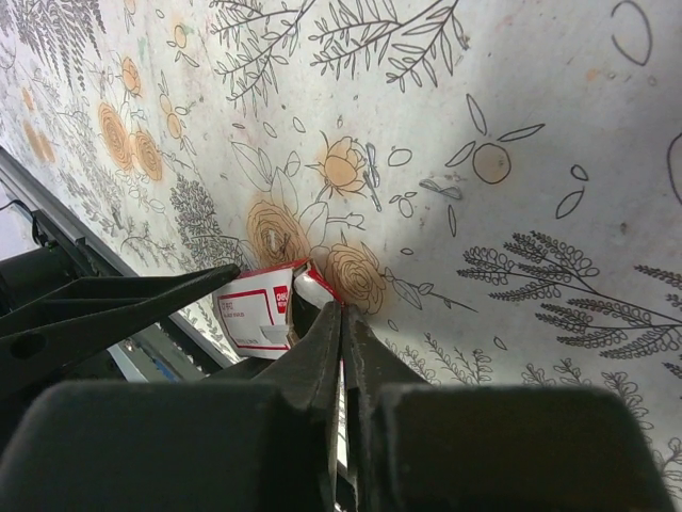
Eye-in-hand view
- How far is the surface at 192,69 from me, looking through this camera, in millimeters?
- 162 mm
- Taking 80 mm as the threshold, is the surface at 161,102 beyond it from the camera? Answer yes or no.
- yes
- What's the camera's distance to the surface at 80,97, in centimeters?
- 25.8 cm
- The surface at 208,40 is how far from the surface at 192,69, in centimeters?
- 1.8 cm
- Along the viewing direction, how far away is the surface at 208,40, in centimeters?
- 14.8 cm
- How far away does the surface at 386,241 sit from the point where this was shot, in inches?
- 5.0 in
